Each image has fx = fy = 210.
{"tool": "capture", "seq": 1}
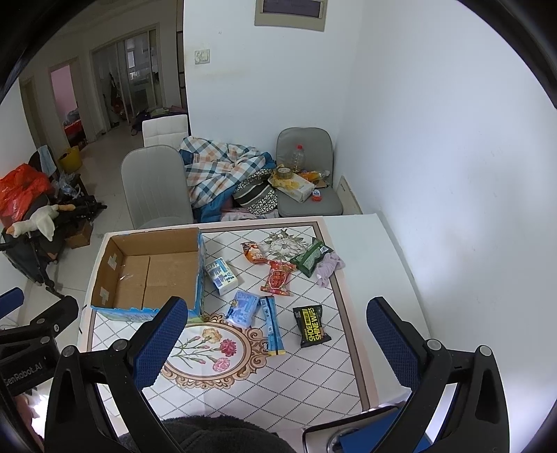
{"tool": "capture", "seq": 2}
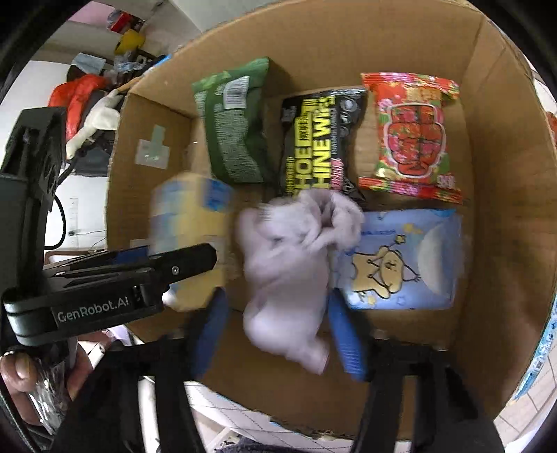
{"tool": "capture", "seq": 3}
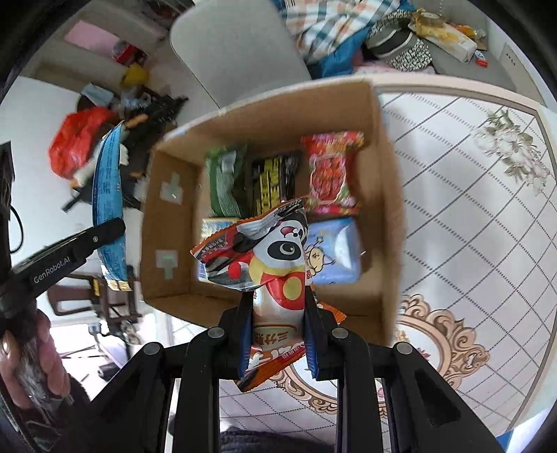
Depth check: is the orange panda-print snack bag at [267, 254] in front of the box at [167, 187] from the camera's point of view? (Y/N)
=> Y
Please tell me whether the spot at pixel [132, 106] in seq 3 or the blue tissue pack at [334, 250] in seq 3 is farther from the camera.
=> I think the spot at pixel [132, 106] in seq 3.
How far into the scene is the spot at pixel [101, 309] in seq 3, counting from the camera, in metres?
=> It's roughly 1.366 metres from the lens.
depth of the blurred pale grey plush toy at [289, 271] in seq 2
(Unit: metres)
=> That's 0.128 metres.
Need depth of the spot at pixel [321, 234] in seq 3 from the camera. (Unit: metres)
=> About 0.240 metres.
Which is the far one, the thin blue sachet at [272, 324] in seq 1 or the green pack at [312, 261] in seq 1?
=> It would be the green pack.
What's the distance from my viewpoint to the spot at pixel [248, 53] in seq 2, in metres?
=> Looks like 0.127 metres.
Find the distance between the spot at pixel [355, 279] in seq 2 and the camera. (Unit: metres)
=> 0.142 metres or so.
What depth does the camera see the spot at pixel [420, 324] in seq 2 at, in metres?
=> I'd estimate 0.148 metres.
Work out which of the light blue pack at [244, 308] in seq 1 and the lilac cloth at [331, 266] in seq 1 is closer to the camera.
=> The light blue pack is nearer.
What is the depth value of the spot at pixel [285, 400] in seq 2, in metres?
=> I'd estimate 0.103 metres.
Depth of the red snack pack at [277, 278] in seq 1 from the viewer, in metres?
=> I'd say 0.610 metres.
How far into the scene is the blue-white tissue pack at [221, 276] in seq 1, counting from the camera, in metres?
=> Its depth is about 0.580 metres.
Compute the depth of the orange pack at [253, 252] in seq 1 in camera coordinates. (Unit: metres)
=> Roughly 0.641 metres.
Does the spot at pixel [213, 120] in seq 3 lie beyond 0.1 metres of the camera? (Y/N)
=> Y
